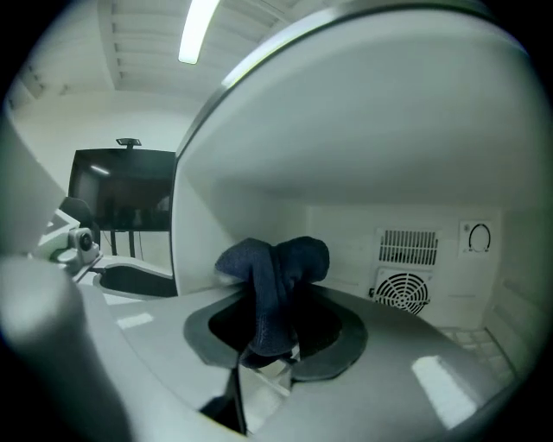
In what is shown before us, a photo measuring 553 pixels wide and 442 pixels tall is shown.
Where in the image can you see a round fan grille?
(402, 293)

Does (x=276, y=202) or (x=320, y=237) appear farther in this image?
(x=320, y=237)

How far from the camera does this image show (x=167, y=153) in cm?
87.7

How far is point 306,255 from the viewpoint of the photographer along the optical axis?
0.100 metres

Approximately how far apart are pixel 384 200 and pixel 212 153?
199 millimetres

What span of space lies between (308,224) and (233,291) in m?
0.188

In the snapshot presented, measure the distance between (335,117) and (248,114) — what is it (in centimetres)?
2.9

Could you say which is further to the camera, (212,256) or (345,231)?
(345,231)

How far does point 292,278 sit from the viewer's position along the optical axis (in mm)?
93

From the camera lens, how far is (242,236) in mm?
137

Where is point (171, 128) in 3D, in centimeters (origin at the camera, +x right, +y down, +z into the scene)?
(-131.2, -109.6, 112.2)

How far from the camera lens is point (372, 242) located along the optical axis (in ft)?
0.564

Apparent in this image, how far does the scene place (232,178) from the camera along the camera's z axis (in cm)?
9.5

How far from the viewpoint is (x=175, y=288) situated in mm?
90

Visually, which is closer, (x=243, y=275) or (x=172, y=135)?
(x=243, y=275)

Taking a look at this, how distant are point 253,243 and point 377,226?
18.1cm

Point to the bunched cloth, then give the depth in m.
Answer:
(275, 277), 0.086 m

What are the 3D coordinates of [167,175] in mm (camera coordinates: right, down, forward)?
(-981, -372, 903)

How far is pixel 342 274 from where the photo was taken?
0.196 metres
